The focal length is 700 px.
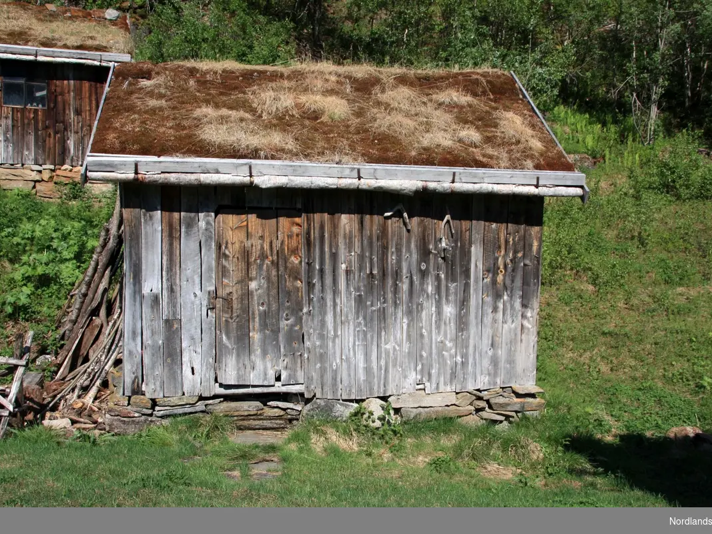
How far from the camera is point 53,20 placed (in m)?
16.8

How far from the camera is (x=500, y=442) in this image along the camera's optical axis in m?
8.17

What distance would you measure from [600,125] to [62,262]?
608 inches

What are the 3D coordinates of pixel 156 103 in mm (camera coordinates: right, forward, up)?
(-2557, 8914, 2091)

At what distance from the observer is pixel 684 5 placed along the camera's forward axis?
66.6 ft

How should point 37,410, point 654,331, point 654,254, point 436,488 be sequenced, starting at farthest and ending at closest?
point 654,254
point 654,331
point 37,410
point 436,488

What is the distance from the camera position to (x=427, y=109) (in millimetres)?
9631

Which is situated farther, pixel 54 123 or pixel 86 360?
pixel 54 123

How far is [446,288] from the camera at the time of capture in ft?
28.0

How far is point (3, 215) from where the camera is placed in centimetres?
1303

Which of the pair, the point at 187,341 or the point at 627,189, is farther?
the point at 627,189

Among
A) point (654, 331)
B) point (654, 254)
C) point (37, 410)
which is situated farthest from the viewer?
point (654, 254)

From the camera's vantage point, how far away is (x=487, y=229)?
8.60 metres

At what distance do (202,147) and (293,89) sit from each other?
2.48 metres

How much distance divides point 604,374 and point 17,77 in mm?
13319

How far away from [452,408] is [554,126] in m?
13.9

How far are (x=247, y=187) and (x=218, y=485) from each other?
3.29 m

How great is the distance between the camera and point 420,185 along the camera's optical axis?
7.94m

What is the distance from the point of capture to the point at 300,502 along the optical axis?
20.0 ft

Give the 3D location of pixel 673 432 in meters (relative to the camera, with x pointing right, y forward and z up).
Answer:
(4.05, 8.92, -2.11)

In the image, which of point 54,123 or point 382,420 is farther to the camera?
point 54,123

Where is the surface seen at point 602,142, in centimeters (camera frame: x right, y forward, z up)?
(697, 1970, 351)

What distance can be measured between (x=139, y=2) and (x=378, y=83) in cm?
1653
